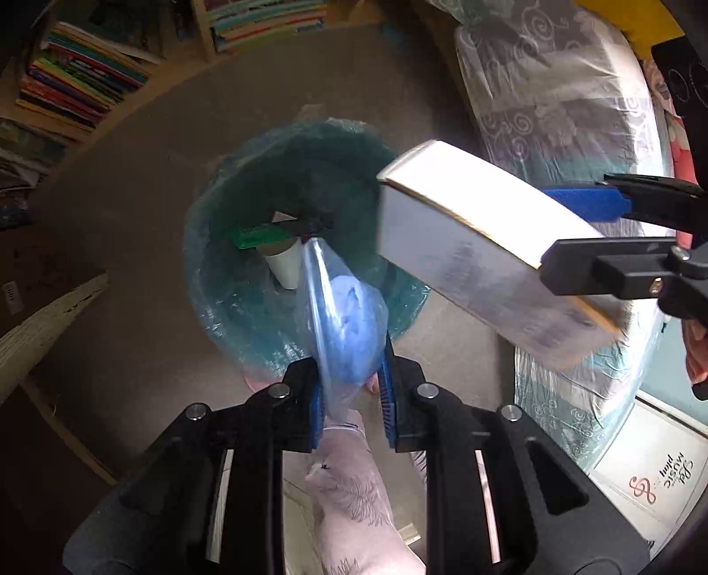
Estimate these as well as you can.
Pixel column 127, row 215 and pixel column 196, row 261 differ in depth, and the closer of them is pixel column 196, row 261.
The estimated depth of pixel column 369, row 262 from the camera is 32.6 cm.
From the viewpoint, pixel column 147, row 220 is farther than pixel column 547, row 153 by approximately 7.7 cm.
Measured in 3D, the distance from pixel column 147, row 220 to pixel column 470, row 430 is 49.7 cm.
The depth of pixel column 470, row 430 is 5.7 cm.
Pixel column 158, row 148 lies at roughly 32.9 cm from the camera.
